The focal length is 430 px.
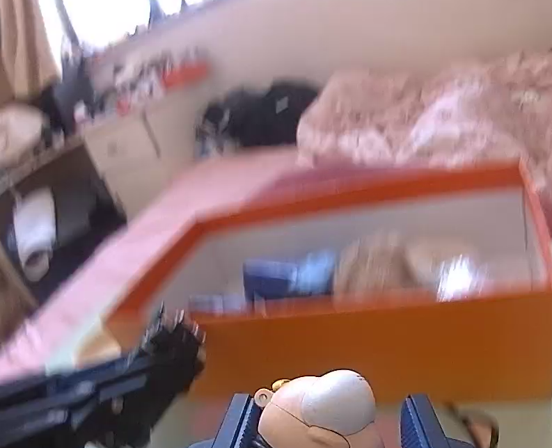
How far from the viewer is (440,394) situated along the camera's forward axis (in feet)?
0.556

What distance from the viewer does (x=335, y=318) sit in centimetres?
16.7

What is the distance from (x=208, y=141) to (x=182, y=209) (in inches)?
17.99

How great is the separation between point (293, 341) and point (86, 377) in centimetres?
9.2

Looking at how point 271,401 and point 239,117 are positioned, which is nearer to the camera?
point 271,401

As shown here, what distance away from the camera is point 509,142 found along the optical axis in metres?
0.592

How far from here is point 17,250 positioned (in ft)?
5.489

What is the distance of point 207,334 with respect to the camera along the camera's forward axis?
211mm

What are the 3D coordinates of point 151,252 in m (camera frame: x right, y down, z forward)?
(-0.323, 0.066, 1.062)

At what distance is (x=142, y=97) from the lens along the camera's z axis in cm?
161.8

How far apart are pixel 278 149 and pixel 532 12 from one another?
0.954 m

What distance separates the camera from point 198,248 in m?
0.331

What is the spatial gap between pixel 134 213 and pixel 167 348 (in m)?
1.637

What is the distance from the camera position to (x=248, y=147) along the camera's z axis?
1521 millimetres

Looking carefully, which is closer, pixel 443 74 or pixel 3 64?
pixel 443 74

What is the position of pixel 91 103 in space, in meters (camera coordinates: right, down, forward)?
(-0.933, -0.632, 1.939)

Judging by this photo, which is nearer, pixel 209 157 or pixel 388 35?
pixel 388 35
